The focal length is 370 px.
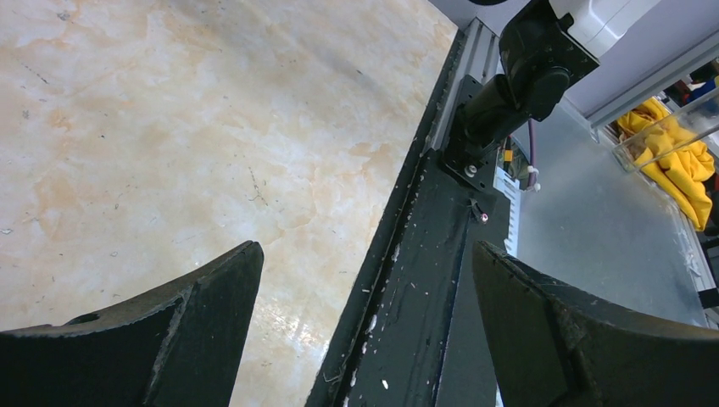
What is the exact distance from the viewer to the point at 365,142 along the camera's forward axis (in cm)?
34.3

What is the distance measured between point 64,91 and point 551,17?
0.38 meters

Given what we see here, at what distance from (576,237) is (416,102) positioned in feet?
0.87

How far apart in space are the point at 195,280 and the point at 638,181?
81.4 centimetres

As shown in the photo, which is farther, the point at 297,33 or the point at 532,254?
the point at 532,254

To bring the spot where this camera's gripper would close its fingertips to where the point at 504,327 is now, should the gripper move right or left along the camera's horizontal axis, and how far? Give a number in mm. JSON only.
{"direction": "right", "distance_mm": 44}

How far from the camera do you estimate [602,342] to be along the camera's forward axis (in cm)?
6.7

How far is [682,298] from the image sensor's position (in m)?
0.54

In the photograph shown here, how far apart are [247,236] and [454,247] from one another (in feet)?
0.61

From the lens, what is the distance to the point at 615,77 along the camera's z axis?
643mm

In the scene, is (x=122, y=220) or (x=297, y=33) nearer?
(x=122, y=220)

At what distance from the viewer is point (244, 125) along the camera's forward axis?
0.918 ft

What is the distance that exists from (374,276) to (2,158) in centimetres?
23.0

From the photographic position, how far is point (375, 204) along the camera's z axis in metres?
0.31

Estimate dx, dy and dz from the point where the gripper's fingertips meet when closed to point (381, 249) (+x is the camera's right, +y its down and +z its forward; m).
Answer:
(0.013, 0.018, 0.148)

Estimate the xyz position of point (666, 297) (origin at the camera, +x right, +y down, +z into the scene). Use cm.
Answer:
(42.6, 13.3, 51.3)

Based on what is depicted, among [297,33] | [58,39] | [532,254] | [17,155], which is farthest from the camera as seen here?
[532,254]

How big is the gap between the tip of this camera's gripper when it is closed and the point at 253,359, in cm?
11.0

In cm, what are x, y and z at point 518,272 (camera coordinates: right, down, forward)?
(4.5, 2.0, 10.7)

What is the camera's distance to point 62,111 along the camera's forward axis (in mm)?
215

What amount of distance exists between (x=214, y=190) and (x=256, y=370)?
0.12 meters

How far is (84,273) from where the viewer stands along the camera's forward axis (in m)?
0.18

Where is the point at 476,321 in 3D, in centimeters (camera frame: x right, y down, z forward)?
(9.1, 9.8, 30.2)

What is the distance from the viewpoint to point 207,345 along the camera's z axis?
0.10 metres

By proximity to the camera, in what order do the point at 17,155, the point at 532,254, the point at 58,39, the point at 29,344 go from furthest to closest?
1. the point at 532,254
2. the point at 58,39
3. the point at 17,155
4. the point at 29,344

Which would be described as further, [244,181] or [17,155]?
[244,181]

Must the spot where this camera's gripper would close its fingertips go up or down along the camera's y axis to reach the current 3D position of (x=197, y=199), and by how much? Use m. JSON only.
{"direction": "up", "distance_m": 0.022}
